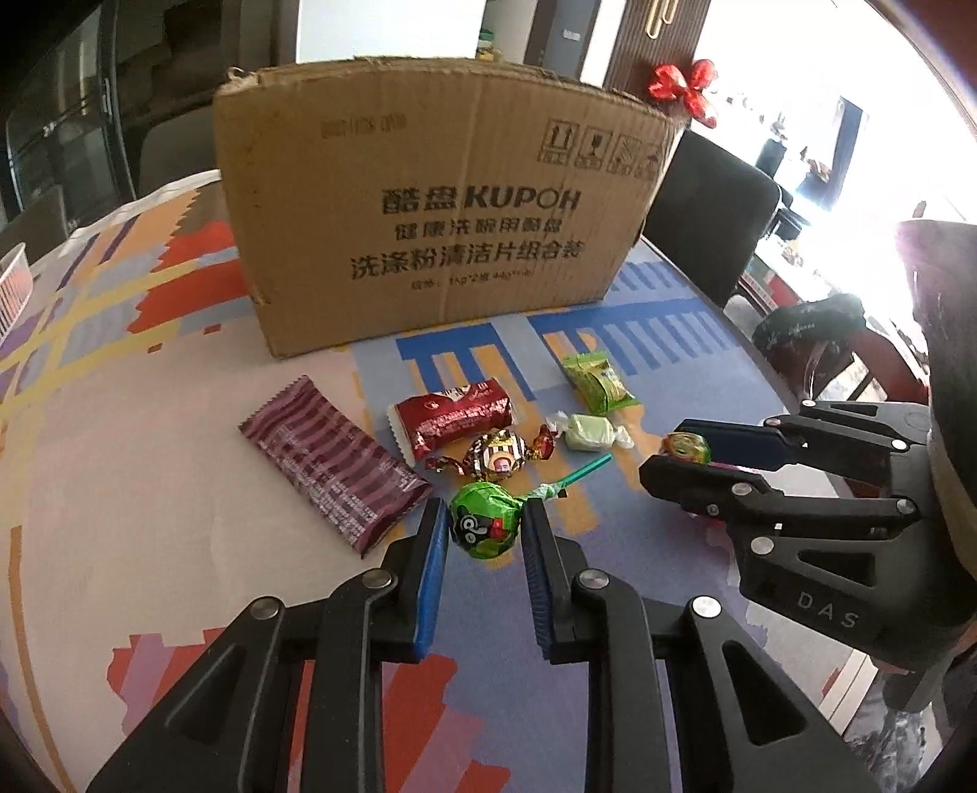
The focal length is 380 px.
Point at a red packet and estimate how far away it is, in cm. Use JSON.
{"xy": [455, 415], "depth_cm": 17.0}
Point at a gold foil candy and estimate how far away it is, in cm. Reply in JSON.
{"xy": [498, 458], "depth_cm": 16.2}
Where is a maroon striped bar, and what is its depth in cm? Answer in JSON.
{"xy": [333, 467], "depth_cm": 15.6}
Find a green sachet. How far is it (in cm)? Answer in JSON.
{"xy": [596, 382], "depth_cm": 20.1}
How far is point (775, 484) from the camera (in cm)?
19.9
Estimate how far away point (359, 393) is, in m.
0.19
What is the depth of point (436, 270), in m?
0.18
